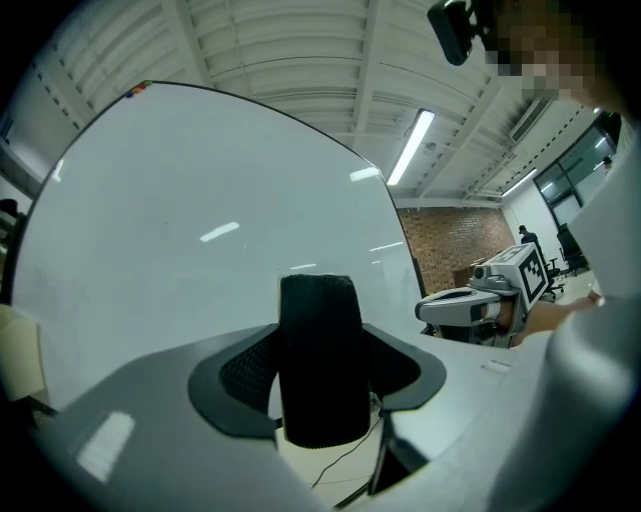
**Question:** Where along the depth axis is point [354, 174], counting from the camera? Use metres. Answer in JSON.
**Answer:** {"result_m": 0.586}

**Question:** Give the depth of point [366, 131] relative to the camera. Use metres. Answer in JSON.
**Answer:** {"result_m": 1.729}

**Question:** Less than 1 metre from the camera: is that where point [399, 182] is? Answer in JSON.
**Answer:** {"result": false}

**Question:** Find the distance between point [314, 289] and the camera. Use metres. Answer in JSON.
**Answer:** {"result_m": 0.103}

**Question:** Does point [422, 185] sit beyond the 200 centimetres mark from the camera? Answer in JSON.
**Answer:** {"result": true}

